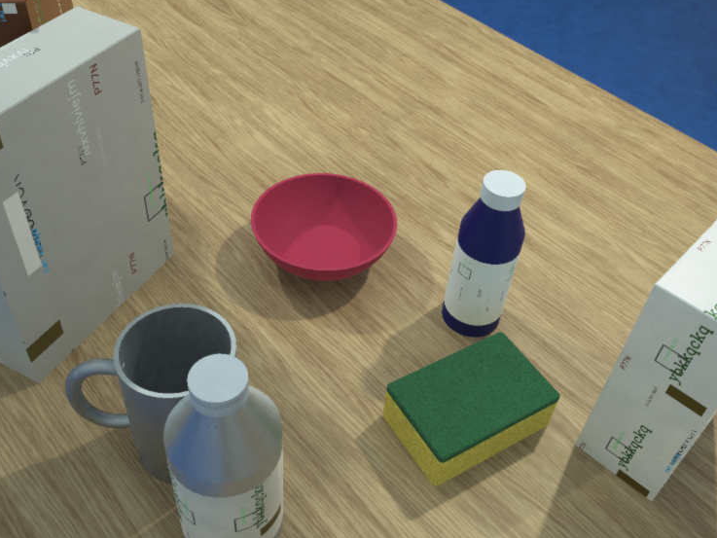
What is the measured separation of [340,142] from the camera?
31.05 inches

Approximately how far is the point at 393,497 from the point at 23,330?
0.276 metres

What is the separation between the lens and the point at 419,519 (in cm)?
49.9

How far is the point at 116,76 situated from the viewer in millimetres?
502

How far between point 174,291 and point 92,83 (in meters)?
0.199

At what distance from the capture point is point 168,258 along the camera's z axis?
0.650m

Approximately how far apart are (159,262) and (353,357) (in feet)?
0.615

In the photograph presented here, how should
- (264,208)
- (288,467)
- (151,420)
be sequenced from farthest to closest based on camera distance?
(264,208), (288,467), (151,420)

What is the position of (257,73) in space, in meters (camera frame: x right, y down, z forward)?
(-0.117, -0.227, 0.873)

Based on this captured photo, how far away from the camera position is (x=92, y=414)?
0.497 meters

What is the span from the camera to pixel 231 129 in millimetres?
791

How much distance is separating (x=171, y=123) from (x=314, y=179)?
20.5 centimetres

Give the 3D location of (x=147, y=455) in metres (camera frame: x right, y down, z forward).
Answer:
(-0.137, 0.121, 0.490)

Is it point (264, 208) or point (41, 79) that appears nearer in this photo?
point (41, 79)

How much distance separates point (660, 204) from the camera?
0.751m

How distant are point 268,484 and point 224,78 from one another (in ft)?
1.857

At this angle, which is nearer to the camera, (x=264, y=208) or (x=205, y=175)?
(x=264, y=208)

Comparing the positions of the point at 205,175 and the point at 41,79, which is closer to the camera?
the point at 41,79

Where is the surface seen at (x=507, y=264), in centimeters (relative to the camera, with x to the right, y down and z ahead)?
(11.0, -0.4, 55.6)

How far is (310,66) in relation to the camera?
891 mm

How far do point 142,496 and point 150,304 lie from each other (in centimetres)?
17.1

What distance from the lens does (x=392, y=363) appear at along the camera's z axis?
589mm

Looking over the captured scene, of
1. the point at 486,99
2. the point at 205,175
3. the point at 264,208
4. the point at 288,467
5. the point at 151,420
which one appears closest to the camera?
the point at 151,420
